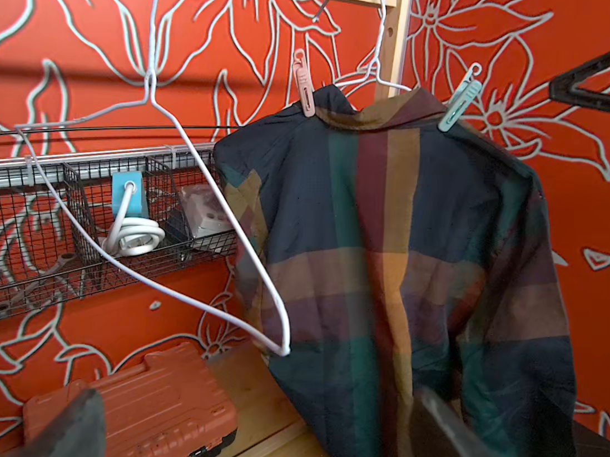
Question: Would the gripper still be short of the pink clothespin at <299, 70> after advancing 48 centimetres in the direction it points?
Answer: nope

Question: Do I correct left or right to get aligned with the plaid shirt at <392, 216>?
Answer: right

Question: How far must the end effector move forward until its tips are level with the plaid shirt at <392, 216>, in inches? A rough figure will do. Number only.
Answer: 12

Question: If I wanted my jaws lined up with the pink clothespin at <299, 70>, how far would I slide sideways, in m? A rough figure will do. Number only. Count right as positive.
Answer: +0.04

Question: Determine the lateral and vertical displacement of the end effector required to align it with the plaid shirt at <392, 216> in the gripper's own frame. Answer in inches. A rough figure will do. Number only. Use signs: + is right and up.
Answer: +6, -5

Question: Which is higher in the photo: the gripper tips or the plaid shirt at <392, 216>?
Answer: the plaid shirt at <392, 216>

